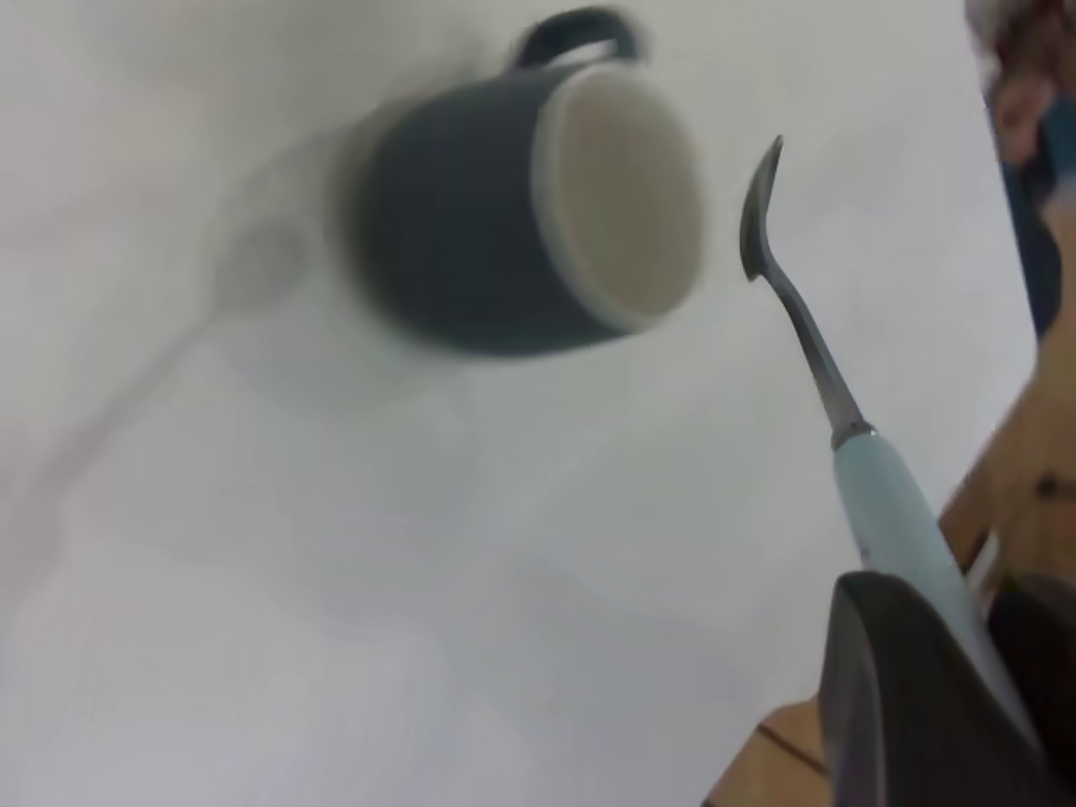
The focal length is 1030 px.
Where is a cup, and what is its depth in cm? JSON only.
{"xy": [532, 200], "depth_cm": 28.9}
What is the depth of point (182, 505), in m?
0.308
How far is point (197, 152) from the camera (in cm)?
31.7
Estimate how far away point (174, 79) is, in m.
0.313
